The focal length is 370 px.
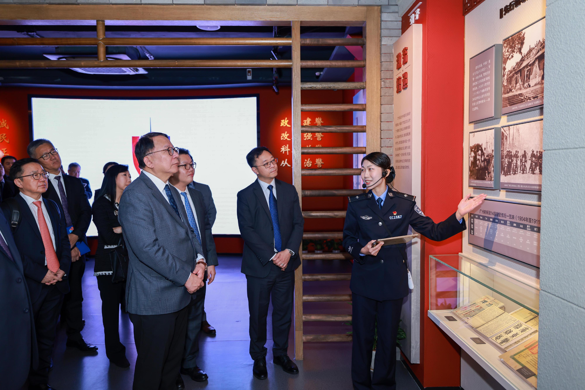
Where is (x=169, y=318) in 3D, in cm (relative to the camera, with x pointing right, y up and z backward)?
(-76, -77, -228)

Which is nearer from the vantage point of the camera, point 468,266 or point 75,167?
point 468,266

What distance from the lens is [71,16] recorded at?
3.42 metres

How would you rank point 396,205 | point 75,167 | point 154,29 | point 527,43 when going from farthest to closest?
point 75,167 → point 154,29 → point 396,205 → point 527,43

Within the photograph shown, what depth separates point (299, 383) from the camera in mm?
3107

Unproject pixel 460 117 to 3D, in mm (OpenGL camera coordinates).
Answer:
(1340, 619, -2939)

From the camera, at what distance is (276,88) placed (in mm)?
7461

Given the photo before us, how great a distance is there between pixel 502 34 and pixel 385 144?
1402 mm

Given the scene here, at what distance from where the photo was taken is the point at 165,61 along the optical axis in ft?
11.6

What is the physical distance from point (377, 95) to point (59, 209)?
3.12 metres

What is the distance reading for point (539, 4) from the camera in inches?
80.6

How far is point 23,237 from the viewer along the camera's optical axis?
9.16 feet

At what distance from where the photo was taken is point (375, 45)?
138 inches

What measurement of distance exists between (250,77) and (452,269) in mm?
5859

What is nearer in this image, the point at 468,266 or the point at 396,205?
the point at 468,266

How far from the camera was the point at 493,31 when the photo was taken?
8.24 ft

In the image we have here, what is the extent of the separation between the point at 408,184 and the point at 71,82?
281 inches

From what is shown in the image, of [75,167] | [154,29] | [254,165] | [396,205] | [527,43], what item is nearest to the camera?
[527,43]

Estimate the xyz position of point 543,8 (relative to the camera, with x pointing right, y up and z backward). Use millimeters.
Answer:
(1388, 1032, -2035)

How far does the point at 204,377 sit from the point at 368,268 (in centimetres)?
172

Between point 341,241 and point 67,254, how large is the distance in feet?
18.5

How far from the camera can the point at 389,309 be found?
2734mm

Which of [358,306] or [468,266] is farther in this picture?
[358,306]
